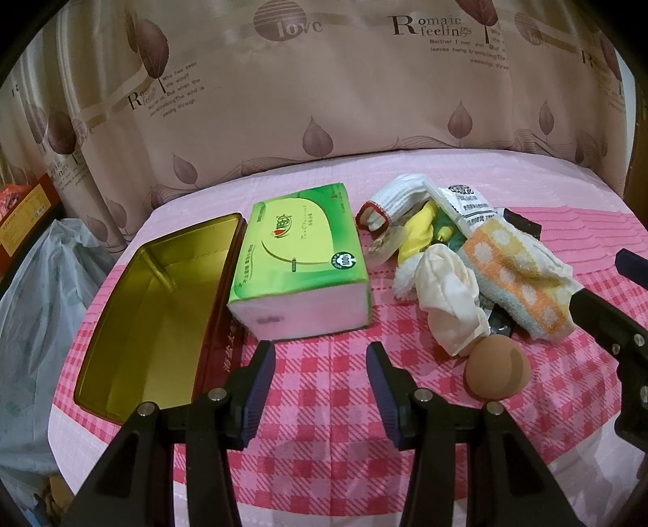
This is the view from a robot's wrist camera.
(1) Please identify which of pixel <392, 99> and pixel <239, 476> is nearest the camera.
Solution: pixel <239, 476>
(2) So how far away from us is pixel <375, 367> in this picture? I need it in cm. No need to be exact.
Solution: 10
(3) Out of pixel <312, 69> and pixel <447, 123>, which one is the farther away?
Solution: pixel <447, 123>
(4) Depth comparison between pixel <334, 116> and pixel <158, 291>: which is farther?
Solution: pixel <334, 116>
